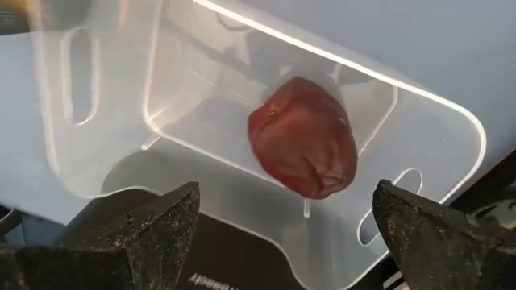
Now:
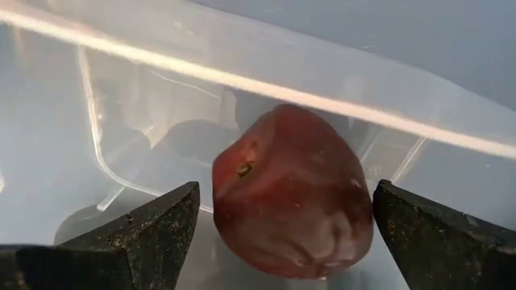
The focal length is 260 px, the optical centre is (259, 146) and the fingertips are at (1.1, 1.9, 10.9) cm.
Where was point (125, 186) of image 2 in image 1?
[161, 135]
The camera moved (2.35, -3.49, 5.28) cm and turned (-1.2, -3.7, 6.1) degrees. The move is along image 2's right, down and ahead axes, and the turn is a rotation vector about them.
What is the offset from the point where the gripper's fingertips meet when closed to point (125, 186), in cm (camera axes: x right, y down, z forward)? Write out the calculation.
In image 1: (161, 135)
Lens distortion: small
With the camera's turn undone = (161, 135) rotated by (1.2, 3.7, -6.1) degrees = (179, 139)
Shift in x = 179 - 125 = 54 px
Pixels from centre = 179 - 259 = -80 px
Depth = (focal length · move right - pixels from centre · move ahead) / shift = (260 · 2.35 - (-80) · 5.28) / 54 = (611 - (-422.4)) / 54 = 1033.4 / 54 = 19.1 cm
Right of the camera = (x - centre x) · depth / focal length = (125 - 259) · 19.1 / 260 = -9.8 cm
Down from the camera = (y - centre y) · depth / focal length = (186 - 146) · 19.1 / 260 = 2.9 cm
From the fingertips = (right, down, depth) - fingertips = (-9.8, 2.9, 19.1) - (1.1, 1.9, 10.9) = (-10.9, 1.0, 8.2) cm
Between the fingers? no
